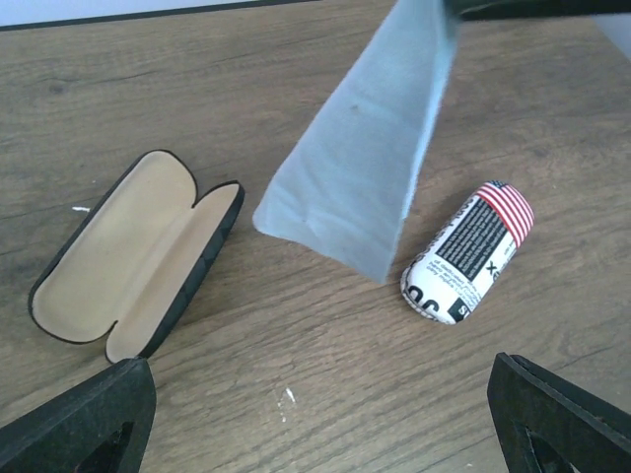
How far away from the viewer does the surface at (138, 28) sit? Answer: The depth is 43.3 centimetres.
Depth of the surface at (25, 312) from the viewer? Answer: Somewhere near 28.5 centimetres.
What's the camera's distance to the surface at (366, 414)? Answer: I'd say 29.1 centimetres.
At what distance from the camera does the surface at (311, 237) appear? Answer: 16.7 centimetres or so.
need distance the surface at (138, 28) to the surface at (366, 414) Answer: approx 46.5 centimetres
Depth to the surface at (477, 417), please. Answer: I'd say 30.2 centimetres.
